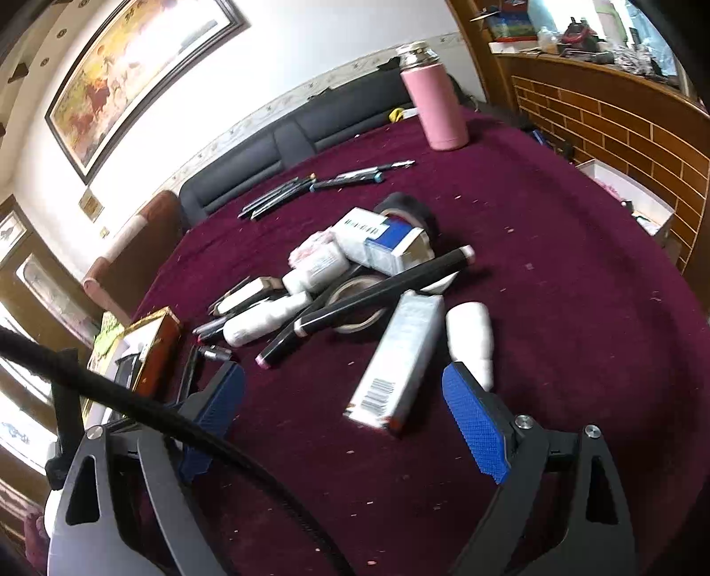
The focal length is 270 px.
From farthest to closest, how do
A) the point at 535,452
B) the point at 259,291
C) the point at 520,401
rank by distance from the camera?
1. the point at 259,291
2. the point at 520,401
3. the point at 535,452

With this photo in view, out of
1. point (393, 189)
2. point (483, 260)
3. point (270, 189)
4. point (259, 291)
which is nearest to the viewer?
point (483, 260)

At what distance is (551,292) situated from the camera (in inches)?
6.03

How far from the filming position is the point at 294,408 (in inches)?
7.58

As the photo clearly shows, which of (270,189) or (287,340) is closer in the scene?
(287,340)

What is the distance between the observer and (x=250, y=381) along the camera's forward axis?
0.231 meters

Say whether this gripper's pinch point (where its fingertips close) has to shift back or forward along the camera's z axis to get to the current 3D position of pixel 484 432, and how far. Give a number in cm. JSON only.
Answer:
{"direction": "back", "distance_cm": 5.7}

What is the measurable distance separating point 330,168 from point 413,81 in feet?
0.833

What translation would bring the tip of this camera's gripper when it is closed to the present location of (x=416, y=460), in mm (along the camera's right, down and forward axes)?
(41, 60, 2)

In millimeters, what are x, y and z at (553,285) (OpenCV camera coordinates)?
(153, -4, 155)

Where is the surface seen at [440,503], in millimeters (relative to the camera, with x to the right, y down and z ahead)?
(53, 113, 107)

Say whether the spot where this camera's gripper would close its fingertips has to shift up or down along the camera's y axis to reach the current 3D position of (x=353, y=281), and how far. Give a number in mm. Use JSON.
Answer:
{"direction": "up", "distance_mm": 45}

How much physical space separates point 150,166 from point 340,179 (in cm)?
188.5

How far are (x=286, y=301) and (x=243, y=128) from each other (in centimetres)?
163.3

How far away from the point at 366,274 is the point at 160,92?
194.4cm

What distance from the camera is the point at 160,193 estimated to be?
154.7 centimetres

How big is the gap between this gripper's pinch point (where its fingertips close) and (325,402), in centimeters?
7.2

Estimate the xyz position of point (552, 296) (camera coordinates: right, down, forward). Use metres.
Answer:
(0.148, 0.004, 0.151)

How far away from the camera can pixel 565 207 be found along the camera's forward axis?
18.7 centimetres

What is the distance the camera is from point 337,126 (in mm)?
1238

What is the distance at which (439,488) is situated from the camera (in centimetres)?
11.3

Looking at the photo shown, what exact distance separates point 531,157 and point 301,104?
149.4cm

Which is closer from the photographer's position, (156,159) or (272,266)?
(272,266)

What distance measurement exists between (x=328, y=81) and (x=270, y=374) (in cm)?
162.0

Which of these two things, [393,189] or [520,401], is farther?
[393,189]

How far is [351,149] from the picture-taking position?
540mm

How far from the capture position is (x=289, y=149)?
129.7cm
